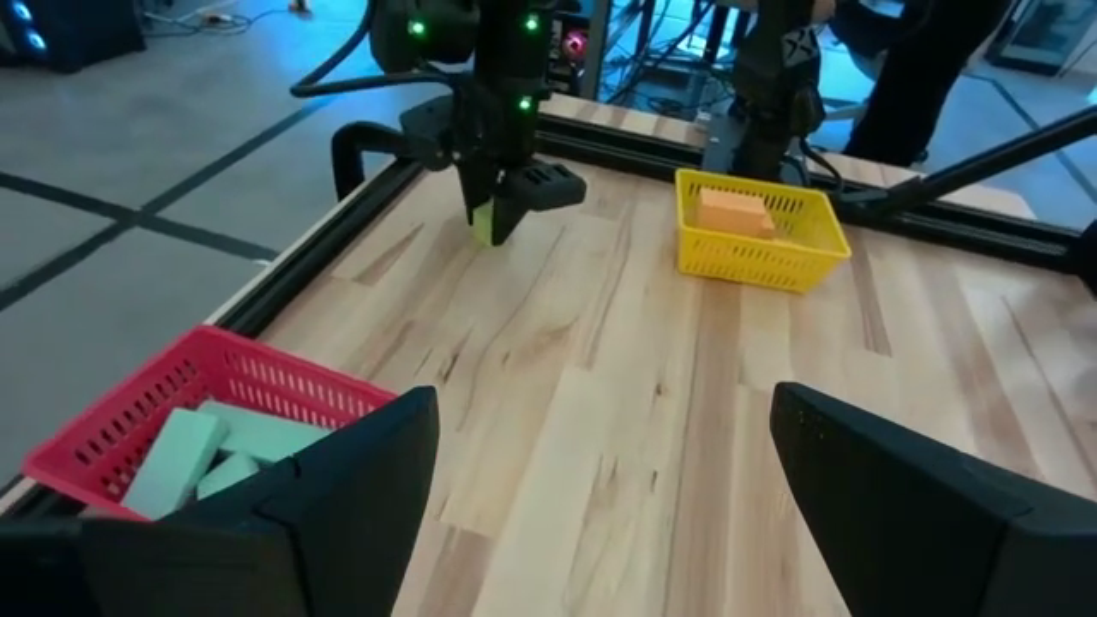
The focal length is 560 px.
what depth is the yellow bin near (791, 263) at
Measure in inches. About 19.5 in.
is the yellow bin near (791, 263) over 10 in wide
Write 1 for yes and 0 for no. 0
Can you tell how far the green block near (192, 434) is from the camera? Measure in inches. The camera is 12.4 in from the green block near (192, 434).
